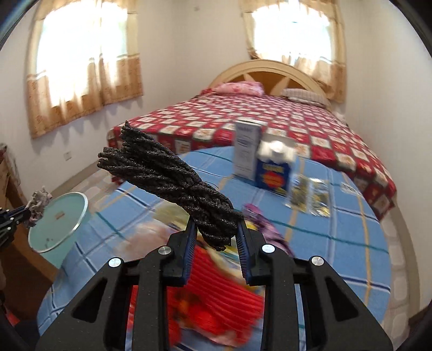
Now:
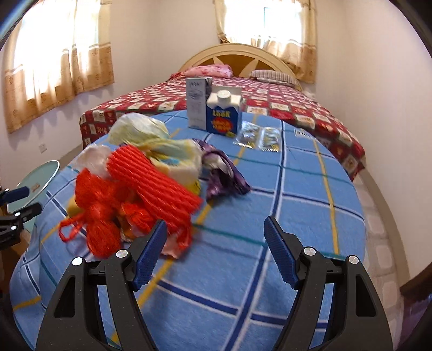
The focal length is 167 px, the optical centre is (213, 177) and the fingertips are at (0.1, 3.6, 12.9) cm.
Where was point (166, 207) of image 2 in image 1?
[235, 318]
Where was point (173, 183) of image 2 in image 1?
[242, 293]
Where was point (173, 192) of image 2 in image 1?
[243, 305]
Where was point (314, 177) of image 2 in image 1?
[358, 249]
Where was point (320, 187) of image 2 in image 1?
[363, 261]
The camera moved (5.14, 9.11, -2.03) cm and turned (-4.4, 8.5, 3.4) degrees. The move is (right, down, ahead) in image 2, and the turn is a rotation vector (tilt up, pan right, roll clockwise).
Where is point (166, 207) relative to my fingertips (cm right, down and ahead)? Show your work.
In image 1: (235, 318)
Lens distortion: too large to triangulate
Depth: about 14.3 cm
Right of the camera: about -4.2 cm
Down from the camera: about 2.7 cm
Offset = (right, down, depth) - fingertips = (-4.2, 2.7, 14.3) - (0.1, 3.6, 12.9) = (-4.3, -0.9, 1.4) cm
Would the fingertips close on that exact spot? no
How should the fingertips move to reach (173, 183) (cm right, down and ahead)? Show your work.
In image 1: (242, 293)
Lens distortion: too large to triangulate
Depth: about 15.8 cm
Right of the camera = (x - centre x) * depth / focal length = (173 - 213) * 15.8 / 167 = -3.8 cm
Down from the camera = (y - centre y) * depth / focal length = (183 - 177) * 15.8 / 167 = 0.6 cm
Offset = (right, down, depth) - fingertips = (-3.8, 0.6, 15.8) - (0.1, 3.6, 12.9) = (-3.9, -3.0, 2.9) cm
Would the fingertips close on that exact spot? no
